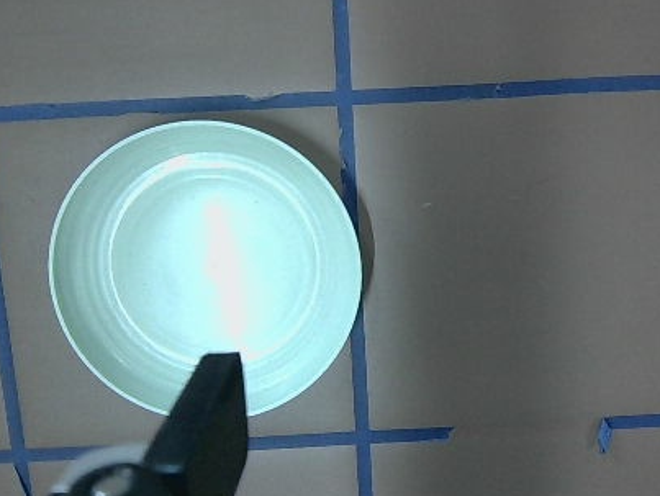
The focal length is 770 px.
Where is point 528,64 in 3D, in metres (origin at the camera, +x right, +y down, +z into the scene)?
(0.124, -0.115, 0.465)

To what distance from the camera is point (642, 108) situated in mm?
465

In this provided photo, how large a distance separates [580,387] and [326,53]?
0.28 meters

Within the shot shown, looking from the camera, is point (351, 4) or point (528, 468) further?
point (528, 468)

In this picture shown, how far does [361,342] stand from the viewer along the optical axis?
519mm

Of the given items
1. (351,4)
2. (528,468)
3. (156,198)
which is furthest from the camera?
(528,468)

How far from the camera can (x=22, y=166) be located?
0.51 m

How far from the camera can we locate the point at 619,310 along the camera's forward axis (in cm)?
50.0

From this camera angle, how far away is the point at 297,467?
21.49 inches

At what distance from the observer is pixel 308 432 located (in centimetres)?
53.9

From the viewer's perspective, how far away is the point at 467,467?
1.760ft

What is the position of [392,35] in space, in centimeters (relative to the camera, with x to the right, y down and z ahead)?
(3.8, -13.2, 46.7)

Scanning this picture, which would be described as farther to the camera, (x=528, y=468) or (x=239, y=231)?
(x=528, y=468)

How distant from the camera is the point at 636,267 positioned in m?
0.49

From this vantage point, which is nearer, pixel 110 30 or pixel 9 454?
pixel 110 30

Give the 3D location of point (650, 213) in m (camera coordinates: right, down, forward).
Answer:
(0.209, -0.022, 0.482)

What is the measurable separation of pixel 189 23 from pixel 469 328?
0.870 ft

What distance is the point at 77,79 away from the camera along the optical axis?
1.612ft

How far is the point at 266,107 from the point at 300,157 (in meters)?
0.04

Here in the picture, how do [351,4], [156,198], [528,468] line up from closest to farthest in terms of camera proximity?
[351,4] < [156,198] < [528,468]

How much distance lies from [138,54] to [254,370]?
0.704 feet

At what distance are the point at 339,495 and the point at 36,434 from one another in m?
0.21

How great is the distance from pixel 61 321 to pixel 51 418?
0.08 meters
